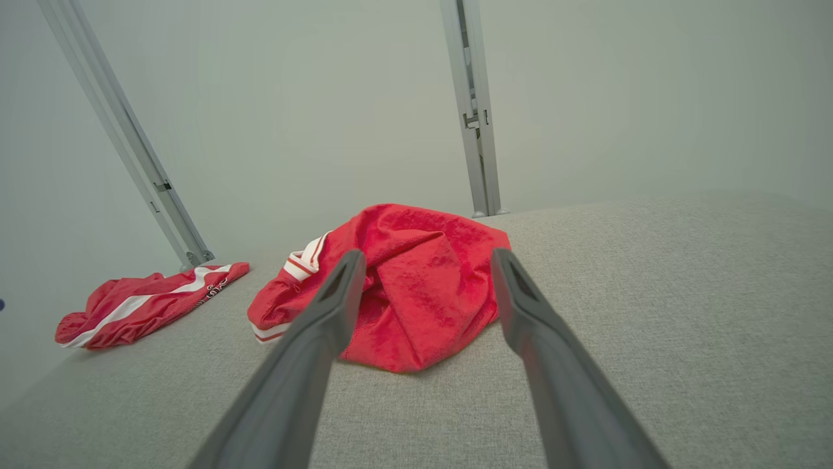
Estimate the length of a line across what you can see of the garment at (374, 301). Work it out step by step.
Actual size: about 16.8 cm
Endpoints: (361, 362), (397, 205)
Size in the image = sqrt((397 - 361)^2 + (362 - 205)^2) = 161 px
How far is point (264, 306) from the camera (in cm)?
31.0
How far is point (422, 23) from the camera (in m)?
0.719
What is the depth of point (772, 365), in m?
0.212
